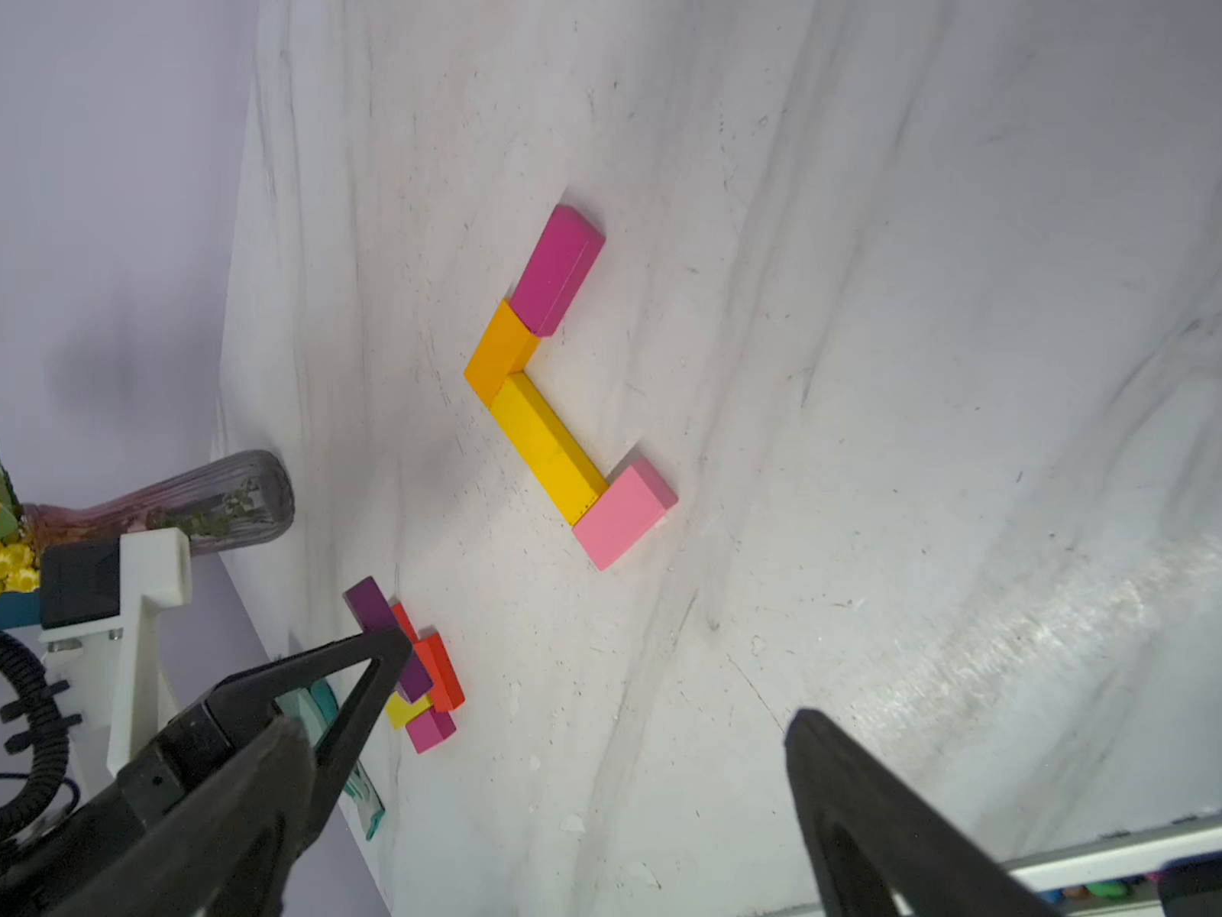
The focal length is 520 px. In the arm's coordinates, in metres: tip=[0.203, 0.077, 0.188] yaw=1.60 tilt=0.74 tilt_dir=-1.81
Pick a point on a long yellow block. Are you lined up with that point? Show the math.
Long yellow block: at (565, 472)
Spot straight below the gripper: (820, 483)
Gap right in the image: about -0.129 m
Gap up in the image: about -0.019 m, after correcting for the viewing angle (in raw pixels, the point is above the landing spot)
Image right, in the arm's axes = (cos(yaw), sin(yaw)) = (cos(1.60), sin(1.60)) = (-0.029, 1.000)
Image up, in the arm's axes = (-sin(yaw), cos(yaw)) = (-1.000, -0.029)
Move = gap right * image right + gap up * image up = -0.129 * (-0.029, 1.000) + (-0.019) * (-1.000, -0.029) = (0.023, -0.128) m
New position = tip + move = (0.203, 0.077) + (0.023, -0.128) = (0.226, -0.051) m
Distance to move = sqrt(0.023^2 + (-0.128)^2) = 0.130 m
Lined up (within 0.02 m)? 0.130 >= 0.02, so no
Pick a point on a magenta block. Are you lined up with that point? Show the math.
Magenta block: at (570, 243)
Spot straight below the gripper: (820, 483)
Gap right in the image: about -0.126 m
Gap up in the image: about 0.097 m
Image right, in the arm's axes = (cos(yaw), sin(yaw)) = (cos(1.60), sin(1.60)) = (-0.029, 1.000)
Image up, in the arm's axes = (-sin(yaw), cos(yaw)) = (-1.000, -0.029)
Move = gap right * image right + gap up * image up = -0.126 * (-0.029, 1.000) + 0.097 * (-1.000, -0.029) = (-0.093, -0.129) m
New position = tip + move = (0.203, 0.077) + (-0.093, -0.129) = (0.110, -0.052) m
Distance to move = sqrt((-0.093)^2 + (-0.129)^2) = 0.159 m
Lined up (within 0.02 m)? 0.159 >= 0.02, so no
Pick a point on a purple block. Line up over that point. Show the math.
Purple block: at (366, 603)
Spot straight below the gripper: (820, 483)
Gap right in the image: about -0.163 m
Gap up in the image: about -0.063 m
Image right, in the arm's axes = (cos(yaw), sin(yaw)) = (cos(1.60), sin(1.60)) = (-0.029, 1.000)
Image up, in the arm's axes = (-sin(yaw), cos(yaw)) = (-1.000, -0.029)
Move = gap right * image right + gap up * image up = -0.163 * (-0.029, 1.000) + (-0.063) * (-1.000, -0.029) = (0.068, -0.161) m
New position = tip + move = (0.203, 0.077) + (0.068, -0.161) = (0.271, -0.084) m
Distance to move = sqrt(0.068^2 + (-0.161)^2) = 0.175 m
Lined up before the move (within 0.02 m)? 0.175 >= 0.02, so no
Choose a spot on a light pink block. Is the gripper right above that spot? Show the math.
Light pink block: at (637, 501)
Spot straight below the gripper: (820, 483)
Gap right in the image: about -0.081 m
Gap up in the image: about -0.024 m
Image right, in the arm's axes = (cos(yaw), sin(yaw)) = (cos(1.60), sin(1.60)) = (-0.029, 1.000)
Image up, in the arm's axes = (-sin(yaw), cos(yaw)) = (-1.000, -0.029)
Move = gap right * image right + gap up * image up = -0.081 * (-0.029, 1.000) + (-0.024) * (-1.000, -0.029) = (0.026, -0.080) m
New position = tip + move = (0.203, 0.077) + (0.026, -0.080) = (0.229, -0.003) m
Distance to move = sqrt(0.026^2 + (-0.080)^2) = 0.084 m
Lined up (within 0.02 m)? 0.084 >= 0.02, so no
